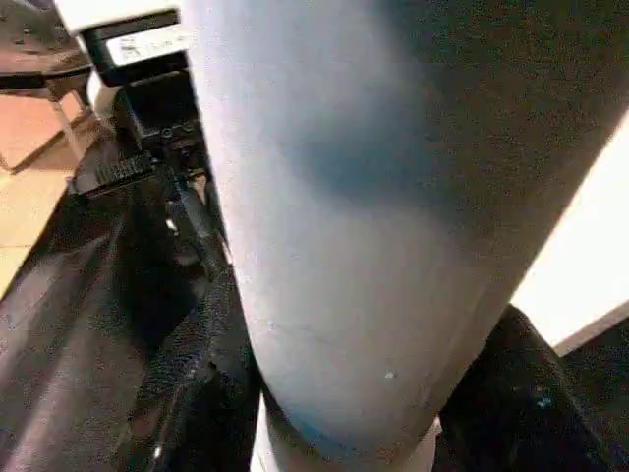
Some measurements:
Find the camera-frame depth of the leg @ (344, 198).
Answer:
45 millimetres
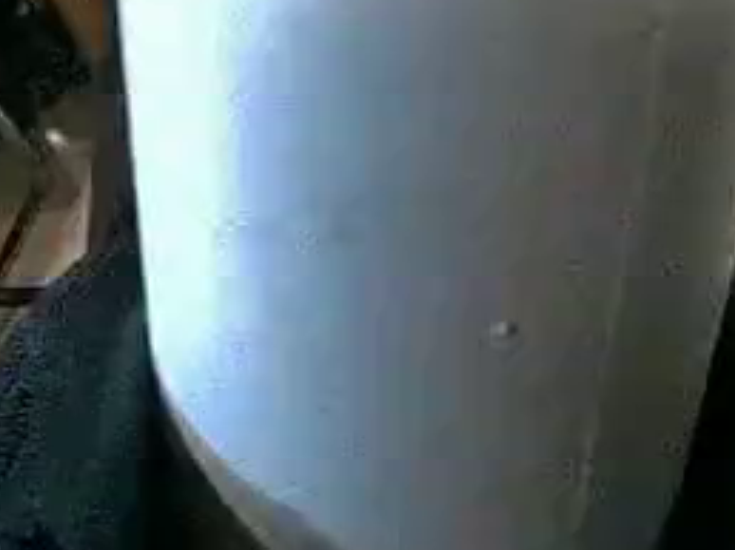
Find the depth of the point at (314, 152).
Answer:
61 millimetres
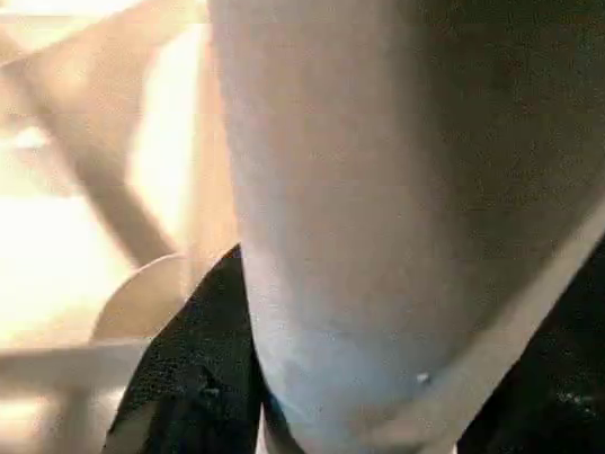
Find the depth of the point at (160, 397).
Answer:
64 millimetres
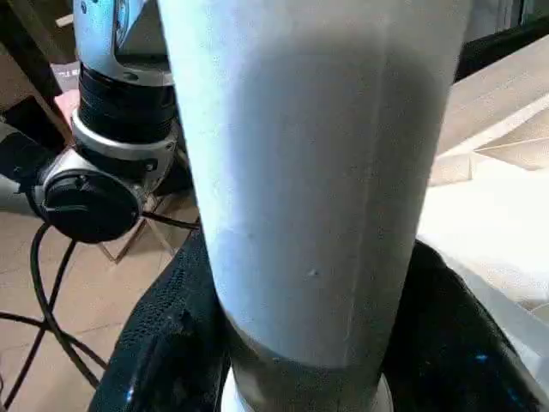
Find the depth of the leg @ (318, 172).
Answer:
51 millimetres
